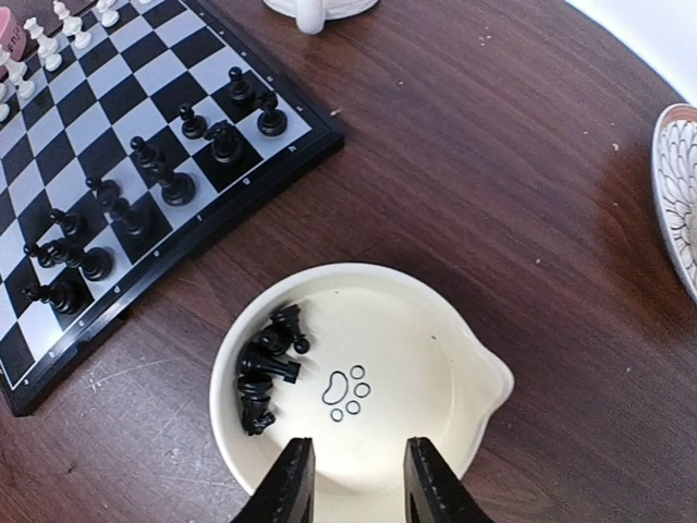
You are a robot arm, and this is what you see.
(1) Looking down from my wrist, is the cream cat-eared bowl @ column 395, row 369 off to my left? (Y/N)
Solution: N.
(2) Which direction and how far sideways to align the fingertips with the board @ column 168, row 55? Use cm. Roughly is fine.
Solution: Left 13 centimeters.
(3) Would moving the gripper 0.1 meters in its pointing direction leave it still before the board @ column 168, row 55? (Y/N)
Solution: Y.
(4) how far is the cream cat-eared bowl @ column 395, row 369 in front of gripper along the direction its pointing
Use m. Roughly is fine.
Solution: About 0.08 meters.
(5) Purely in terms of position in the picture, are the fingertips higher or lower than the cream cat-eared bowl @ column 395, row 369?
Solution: Lower.
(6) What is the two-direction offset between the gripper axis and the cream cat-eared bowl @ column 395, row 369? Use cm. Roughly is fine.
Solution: Right 2 centimeters; down 4 centimeters.
